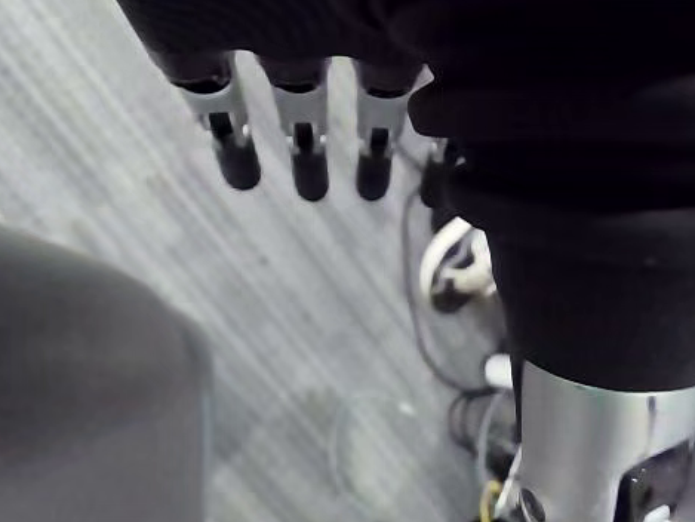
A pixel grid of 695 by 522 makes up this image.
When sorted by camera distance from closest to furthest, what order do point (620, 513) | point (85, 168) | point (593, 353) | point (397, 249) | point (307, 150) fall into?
point (593, 353), point (620, 513), point (307, 150), point (85, 168), point (397, 249)

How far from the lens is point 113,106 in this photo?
57.7 centimetres

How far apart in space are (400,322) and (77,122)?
52.3cm

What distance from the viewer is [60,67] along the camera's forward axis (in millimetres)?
557

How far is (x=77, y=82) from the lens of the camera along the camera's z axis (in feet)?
1.846

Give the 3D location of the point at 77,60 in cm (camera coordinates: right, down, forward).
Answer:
(-32.7, -24.3, 56.6)

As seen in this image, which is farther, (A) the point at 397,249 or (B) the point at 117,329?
(A) the point at 397,249

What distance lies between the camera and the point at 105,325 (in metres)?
0.238

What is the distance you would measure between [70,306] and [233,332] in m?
0.399

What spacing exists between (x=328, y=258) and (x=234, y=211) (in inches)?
6.08

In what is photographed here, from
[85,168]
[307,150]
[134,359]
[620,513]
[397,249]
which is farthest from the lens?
[397,249]

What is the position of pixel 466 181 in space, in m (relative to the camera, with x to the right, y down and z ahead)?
(0.019, -0.012, 0.071)

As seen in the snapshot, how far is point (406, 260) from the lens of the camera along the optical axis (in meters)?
0.744

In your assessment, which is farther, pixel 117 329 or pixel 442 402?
pixel 442 402

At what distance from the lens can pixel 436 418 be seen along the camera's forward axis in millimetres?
737

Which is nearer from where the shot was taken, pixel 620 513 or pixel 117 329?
pixel 620 513

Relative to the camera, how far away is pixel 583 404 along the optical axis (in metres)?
0.076

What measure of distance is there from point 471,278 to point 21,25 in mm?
681

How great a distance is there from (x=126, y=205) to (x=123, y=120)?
0.107 meters

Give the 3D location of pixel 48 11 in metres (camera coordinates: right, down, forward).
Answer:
(-0.357, -0.297, 0.559)

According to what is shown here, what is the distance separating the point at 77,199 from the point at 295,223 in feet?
0.911

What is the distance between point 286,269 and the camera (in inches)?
25.94

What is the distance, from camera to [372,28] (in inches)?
2.70
